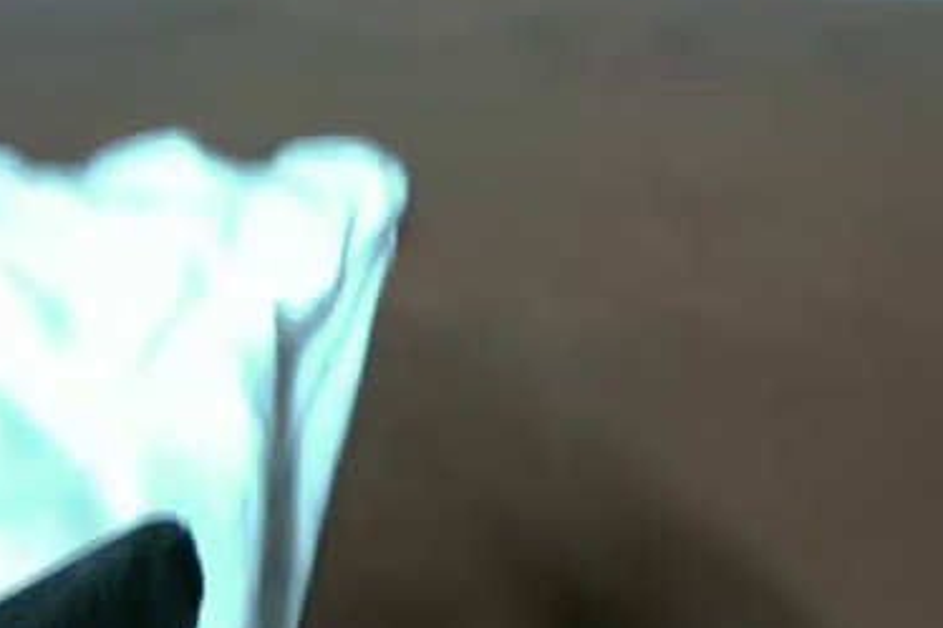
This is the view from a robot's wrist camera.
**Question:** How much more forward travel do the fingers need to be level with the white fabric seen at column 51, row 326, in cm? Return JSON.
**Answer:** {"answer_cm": 16.9}

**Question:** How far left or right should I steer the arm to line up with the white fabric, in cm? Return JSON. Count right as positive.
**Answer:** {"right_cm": -18.2}

